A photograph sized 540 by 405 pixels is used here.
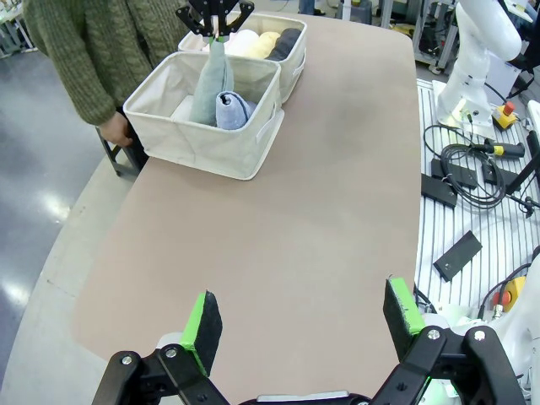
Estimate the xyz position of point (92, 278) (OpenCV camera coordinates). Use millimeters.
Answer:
(-347, 143, 523)

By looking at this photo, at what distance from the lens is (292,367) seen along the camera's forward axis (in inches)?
17.33

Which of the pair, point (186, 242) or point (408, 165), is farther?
point (408, 165)

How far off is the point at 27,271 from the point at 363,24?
2178mm

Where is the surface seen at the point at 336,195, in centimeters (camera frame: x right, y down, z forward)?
(13.3, -2.0, 58.9)

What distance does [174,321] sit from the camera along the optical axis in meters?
0.483

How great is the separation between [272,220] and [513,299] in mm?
601

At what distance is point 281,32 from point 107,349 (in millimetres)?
859

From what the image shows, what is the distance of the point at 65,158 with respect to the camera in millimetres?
1869

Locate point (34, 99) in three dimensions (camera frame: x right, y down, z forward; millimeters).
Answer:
(-2387, -1074, 2323)

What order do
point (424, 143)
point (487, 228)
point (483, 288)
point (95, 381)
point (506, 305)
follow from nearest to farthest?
1. point (506, 305)
2. point (483, 288)
3. point (487, 228)
4. point (424, 143)
5. point (95, 381)

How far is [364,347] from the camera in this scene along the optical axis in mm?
448

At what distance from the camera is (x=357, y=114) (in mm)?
696

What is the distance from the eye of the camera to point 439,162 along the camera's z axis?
2.550 feet

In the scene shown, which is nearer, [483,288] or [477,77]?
[483,288]

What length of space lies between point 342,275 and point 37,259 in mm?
1839

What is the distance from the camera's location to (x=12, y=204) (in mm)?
1703

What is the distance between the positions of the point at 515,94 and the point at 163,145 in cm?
259.9

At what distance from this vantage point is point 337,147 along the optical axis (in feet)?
2.122

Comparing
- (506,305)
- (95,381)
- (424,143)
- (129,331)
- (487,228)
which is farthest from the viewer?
(95,381)

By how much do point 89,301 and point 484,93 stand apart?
1216 mm

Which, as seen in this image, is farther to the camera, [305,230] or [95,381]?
[95,381]

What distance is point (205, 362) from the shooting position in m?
0.110
